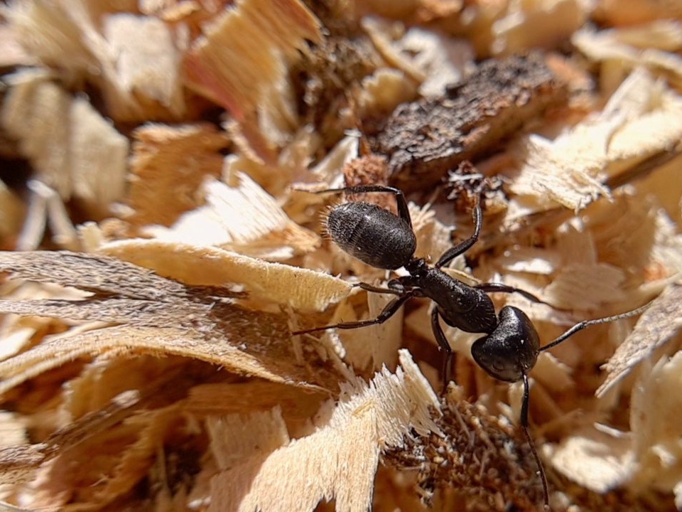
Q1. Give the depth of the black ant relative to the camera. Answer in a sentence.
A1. It's about 3.5 cm away.

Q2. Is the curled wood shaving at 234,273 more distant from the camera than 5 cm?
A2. No

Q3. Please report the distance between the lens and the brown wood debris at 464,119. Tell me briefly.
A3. Somewhere near 3.3 cm.

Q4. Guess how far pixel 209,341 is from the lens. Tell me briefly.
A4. About 2.8 cm.

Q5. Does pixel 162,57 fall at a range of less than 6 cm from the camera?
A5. Yes

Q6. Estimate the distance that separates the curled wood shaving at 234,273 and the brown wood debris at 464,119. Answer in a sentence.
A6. My estimate is 1.1 cm.

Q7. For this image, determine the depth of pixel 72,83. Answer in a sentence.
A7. It's roughly 3.4 cm from the lens.

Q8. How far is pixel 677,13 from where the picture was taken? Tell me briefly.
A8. 4.1 cm or so.

